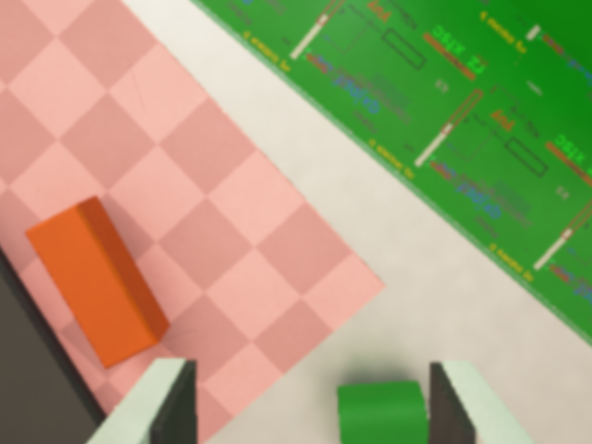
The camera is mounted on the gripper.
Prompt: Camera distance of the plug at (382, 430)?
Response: 22.6 centimeters

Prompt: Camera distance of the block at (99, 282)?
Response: 22.5 centimeters

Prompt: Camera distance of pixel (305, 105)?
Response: 23.1 centimeters

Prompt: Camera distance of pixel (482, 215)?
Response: 114.3 centimeters

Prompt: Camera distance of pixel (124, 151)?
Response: 23.6 centimeters

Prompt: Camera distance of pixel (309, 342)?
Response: 24.8 centimeters

